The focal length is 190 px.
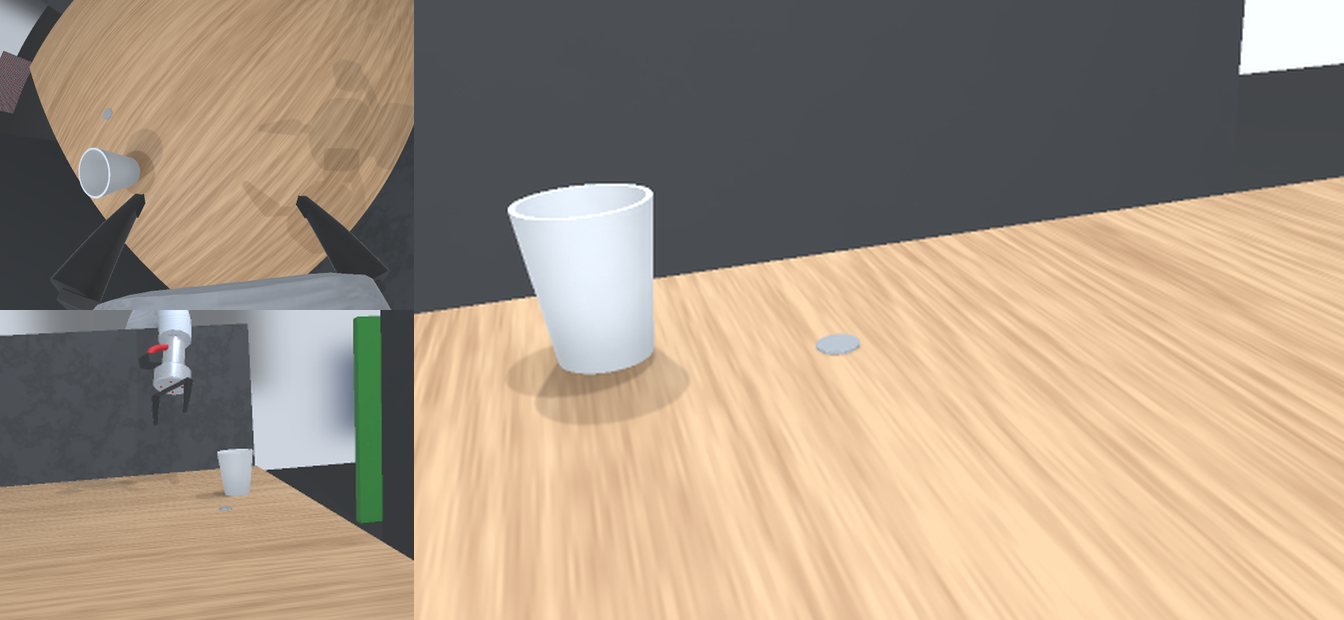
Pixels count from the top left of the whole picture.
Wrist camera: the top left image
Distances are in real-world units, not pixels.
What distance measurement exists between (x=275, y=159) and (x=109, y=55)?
38.1 cm

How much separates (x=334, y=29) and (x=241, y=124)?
24.2cm

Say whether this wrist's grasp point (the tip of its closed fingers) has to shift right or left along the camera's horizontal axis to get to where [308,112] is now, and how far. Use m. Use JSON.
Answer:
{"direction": "right", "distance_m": 0.130}

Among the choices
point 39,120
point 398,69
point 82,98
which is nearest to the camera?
point 398,69

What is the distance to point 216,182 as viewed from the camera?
26.0cm

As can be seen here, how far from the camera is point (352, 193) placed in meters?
0.209

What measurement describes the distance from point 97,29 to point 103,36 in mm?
55

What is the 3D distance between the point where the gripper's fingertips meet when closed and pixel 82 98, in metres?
0.398

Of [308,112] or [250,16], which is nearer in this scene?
[308,112]

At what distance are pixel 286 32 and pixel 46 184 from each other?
0.943 meters

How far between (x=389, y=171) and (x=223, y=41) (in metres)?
0.335

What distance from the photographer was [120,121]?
1.009 ft

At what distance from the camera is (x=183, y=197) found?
0.271m

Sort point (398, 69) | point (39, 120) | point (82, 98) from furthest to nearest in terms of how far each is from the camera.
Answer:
point (39, 120) > point (82, 98) > point (398, 69)

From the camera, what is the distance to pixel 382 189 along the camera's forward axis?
0.891 feet

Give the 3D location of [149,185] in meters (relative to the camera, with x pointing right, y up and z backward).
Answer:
(-0.090, -0.048, -0.286)

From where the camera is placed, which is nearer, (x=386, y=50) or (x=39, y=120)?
(x=386, y=50)

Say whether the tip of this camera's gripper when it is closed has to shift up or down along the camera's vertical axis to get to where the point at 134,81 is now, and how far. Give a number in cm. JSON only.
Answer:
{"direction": "up", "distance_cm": 15.9}

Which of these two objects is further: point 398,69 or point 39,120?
point 39,120

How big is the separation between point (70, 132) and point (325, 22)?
55.5cm

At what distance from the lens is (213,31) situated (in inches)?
10.67

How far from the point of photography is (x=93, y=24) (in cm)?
36.1

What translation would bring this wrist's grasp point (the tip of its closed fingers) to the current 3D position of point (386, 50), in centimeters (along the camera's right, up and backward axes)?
(31.1, 21.4, -7.9)

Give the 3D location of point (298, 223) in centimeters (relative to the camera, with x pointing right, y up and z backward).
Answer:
(12.5, -9.4, -22.8)

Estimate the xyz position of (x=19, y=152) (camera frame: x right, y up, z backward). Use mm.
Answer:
(-854, 9, -558)

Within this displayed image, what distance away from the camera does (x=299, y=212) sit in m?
0.228

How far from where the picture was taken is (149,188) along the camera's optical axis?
0.286 meters
